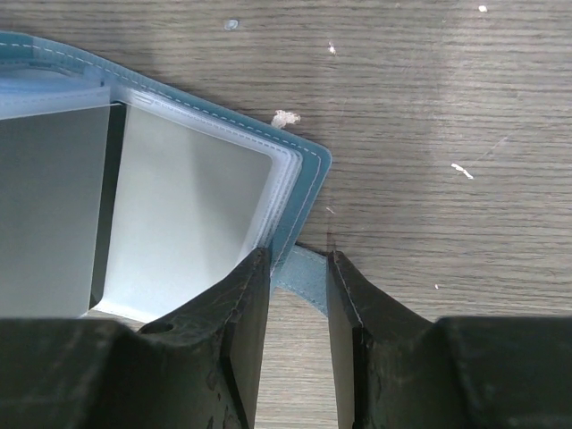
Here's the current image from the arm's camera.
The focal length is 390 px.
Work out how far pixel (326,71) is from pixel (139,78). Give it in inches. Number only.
2.4
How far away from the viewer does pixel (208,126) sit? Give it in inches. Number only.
5.2
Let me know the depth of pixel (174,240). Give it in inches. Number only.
6.1
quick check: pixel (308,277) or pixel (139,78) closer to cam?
pixel (139,78)
